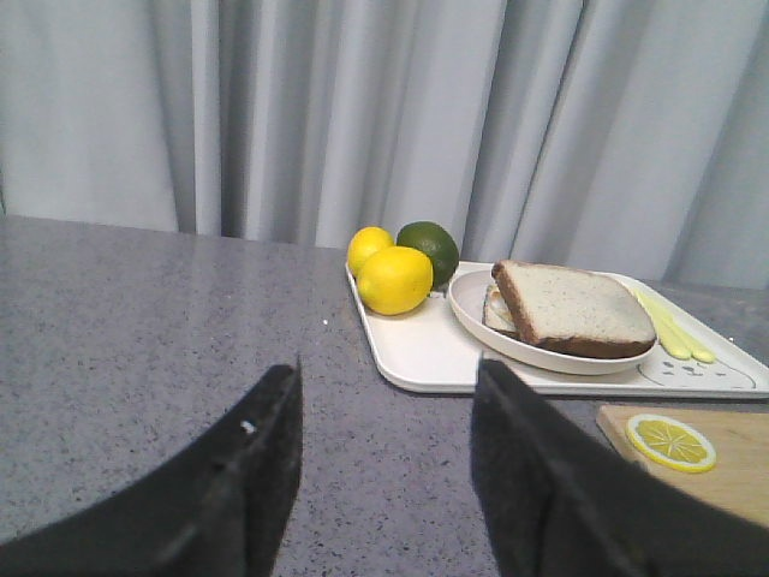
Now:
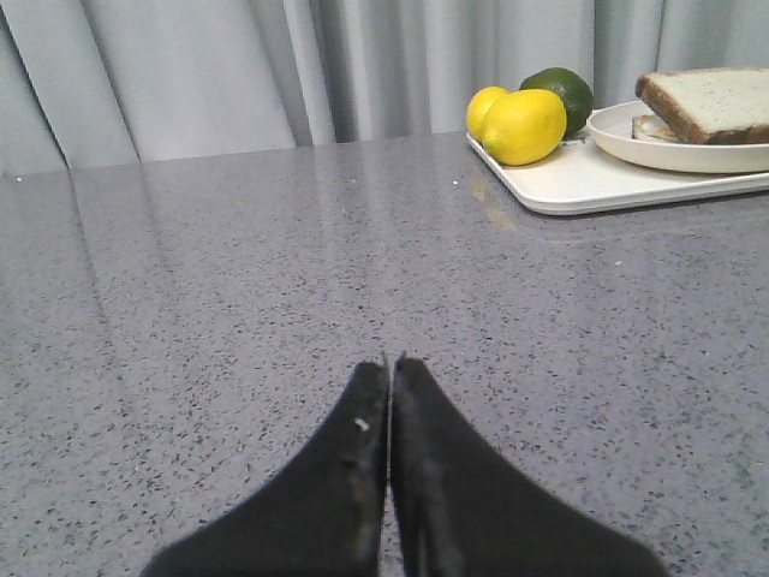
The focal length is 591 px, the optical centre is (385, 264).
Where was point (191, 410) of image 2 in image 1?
out of view
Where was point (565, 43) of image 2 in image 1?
[446, 196]
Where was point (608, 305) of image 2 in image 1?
[428, 517]
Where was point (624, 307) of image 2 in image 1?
[440, 520]
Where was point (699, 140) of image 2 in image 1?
[531, 341]
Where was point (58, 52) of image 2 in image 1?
out of view
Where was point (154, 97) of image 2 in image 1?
[34, 154]
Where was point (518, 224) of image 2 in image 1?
[371, 392]
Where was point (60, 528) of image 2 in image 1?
out of view
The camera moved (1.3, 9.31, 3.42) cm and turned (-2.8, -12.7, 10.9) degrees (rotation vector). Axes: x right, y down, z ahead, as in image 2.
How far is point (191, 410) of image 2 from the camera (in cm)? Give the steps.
Match in image 1: out of view, so can't triangulate
Depth ≈ 25.7 cm
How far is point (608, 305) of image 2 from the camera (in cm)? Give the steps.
Match in image 1: (428, 517)
Lens distortion: small
With the camera's turn undone = (428, 517) rotated by (2.8, 12.7, -10.9) degrees = (608, 470)
Disparity in y = 470 − 305 = 165 px
Pixels from centre = 470 − 264 = 206 px
Depth = (focal length × move down − pixels from centre × move ahead) ÷ disparity = (591 × 9.31 − 206 × 3.42) ÷ 165 = (5502.21 − 704.52) ÷ 165 = 4797.69 ÷ 165 = 29.1 cm
